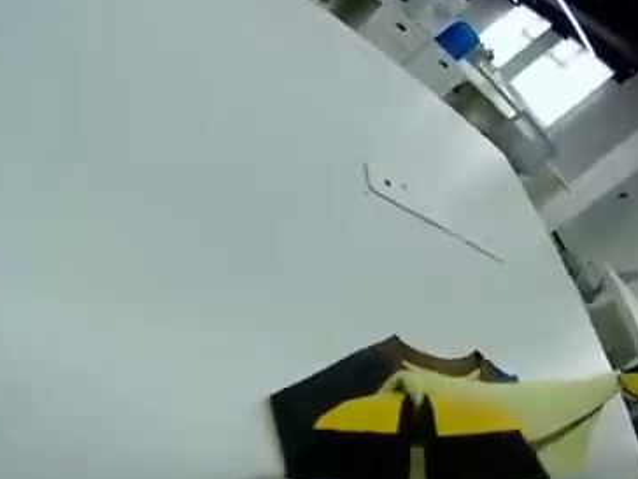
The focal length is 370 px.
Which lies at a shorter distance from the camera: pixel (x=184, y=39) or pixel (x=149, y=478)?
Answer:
Pixel (x=149, y=478)
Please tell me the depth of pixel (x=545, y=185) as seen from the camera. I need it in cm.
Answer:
325.8 centimetres
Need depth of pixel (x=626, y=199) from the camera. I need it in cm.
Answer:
375.1 centimetres
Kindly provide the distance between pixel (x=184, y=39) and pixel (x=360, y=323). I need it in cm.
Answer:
34.6 centimetres
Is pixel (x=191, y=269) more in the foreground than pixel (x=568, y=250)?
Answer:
Yep
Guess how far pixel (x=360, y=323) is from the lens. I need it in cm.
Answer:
27.9 centimetres
